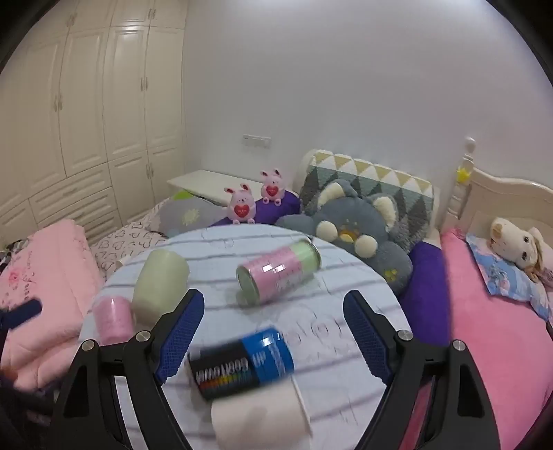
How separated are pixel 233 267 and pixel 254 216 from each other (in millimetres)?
453

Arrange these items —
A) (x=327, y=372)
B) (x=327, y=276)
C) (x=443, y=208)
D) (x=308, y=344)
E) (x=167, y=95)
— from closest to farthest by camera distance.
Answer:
(x=327, y=372), (x=308, y=344), (x=327, y=276), (x=443, y=208), (x=167, y=95)

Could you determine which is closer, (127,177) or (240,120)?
(240,120)

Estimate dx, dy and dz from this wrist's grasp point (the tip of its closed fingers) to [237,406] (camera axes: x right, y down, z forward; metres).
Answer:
(-0.034, 0.121, 0.021)

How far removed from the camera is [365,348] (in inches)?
3.15

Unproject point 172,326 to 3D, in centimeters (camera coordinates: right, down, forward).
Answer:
(-4.3, 3.8, 7.9)

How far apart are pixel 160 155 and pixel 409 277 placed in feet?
6.676

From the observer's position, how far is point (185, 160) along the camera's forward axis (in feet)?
6.057

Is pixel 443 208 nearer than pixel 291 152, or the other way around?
pixel 443 208

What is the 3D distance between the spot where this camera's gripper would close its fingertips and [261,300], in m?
0.168

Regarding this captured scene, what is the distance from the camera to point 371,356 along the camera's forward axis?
74mm

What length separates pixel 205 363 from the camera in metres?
0.180

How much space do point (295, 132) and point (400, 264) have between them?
91.7cm

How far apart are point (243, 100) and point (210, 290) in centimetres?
133.7

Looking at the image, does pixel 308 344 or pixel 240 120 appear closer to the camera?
pixel 308 344

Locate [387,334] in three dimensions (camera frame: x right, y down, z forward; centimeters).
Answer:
(4.7, 4.0, 7.1)

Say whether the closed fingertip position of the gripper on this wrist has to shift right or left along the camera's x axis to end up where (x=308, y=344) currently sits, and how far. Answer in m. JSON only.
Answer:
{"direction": "right", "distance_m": 0.048}

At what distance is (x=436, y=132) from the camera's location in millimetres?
688

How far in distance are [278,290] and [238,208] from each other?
1.636 feet

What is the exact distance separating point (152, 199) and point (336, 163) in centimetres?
128.0

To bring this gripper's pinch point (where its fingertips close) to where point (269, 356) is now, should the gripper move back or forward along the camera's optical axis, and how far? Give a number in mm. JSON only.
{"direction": "forward", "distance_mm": 60}

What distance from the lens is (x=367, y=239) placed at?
0.767 m

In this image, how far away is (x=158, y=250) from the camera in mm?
288

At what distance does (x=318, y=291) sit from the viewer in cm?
34.2

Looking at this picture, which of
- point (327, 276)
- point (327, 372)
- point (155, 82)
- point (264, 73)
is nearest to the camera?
point (327, 372)

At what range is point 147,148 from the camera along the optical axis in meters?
1.518

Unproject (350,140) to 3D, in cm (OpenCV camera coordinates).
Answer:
(40.9, -50.5, 98.0)
